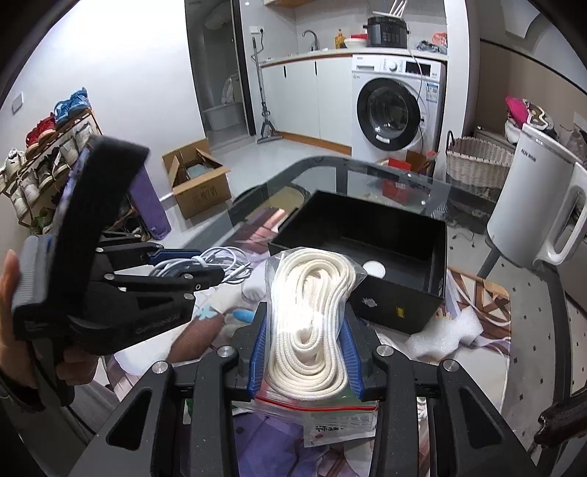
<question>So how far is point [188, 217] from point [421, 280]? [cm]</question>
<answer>My estimate is 129.2 centimeters.</answer>
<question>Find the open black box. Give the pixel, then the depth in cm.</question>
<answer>[367, 235], 29.9 centimeters</answer>
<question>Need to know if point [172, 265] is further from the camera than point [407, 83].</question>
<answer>No.</answer>
